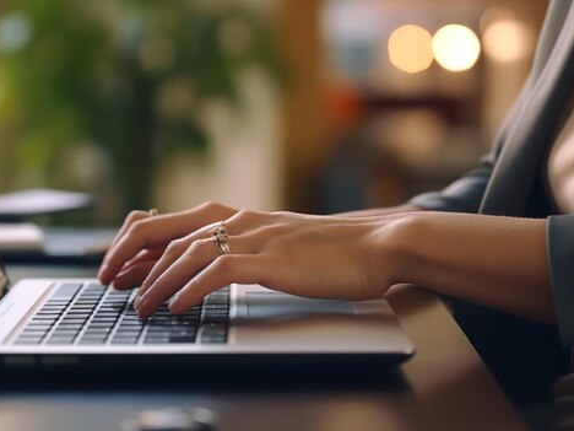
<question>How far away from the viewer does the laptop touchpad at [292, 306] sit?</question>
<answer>Approx. 91.7 centimetres</answer>
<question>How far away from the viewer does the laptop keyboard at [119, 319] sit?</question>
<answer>Approx. 89.8 centimetres</answer>
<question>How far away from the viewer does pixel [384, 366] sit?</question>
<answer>Approx. 81.2 centimetres</answer>
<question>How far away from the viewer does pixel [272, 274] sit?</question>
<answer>Approx. 88.3 centimetres</answer>
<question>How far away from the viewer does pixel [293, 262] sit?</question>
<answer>Approx. 88.8 centimetres</answer>
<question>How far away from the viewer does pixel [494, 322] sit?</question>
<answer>Approx. 105.1 centimetres</answer>
